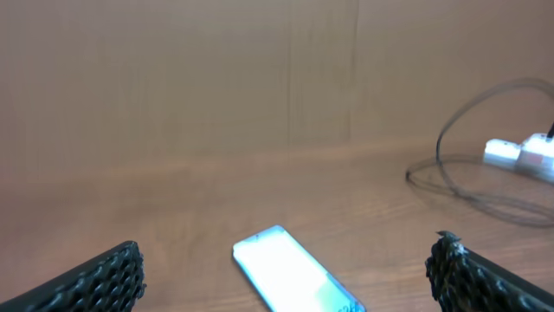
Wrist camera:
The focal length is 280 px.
How much should the end effector move right or left, up or down, and forward or back to get to the phone at pixel (295, 284) (m)? Approximately 0.019m to the right, 0.182m down and 0.138m forward.
